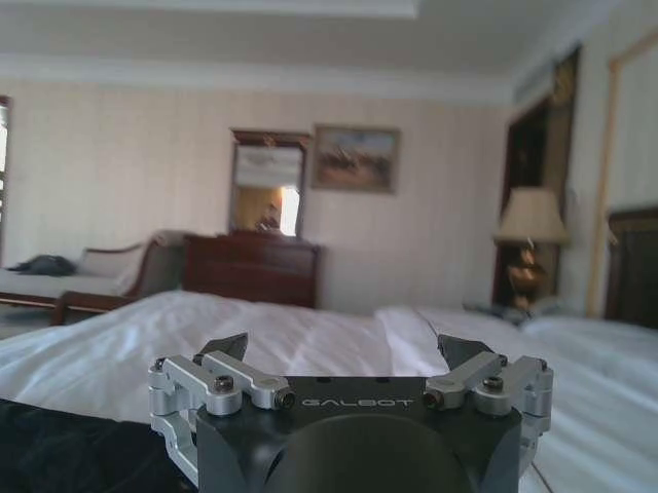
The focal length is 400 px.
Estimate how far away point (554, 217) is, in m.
2.264
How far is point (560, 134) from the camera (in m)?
2.540
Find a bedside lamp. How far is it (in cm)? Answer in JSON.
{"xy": [531, 221], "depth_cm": 227.5}
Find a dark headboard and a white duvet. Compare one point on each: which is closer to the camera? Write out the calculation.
Dark headboard: pixel (252, 267), depth ~ 333.6 cm
White duvet: pixel (83, 369), depth ~ 85.2 cm
Depths: 85.2 < 333.6
Closer to the camera: white duvet
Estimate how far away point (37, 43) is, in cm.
356.1
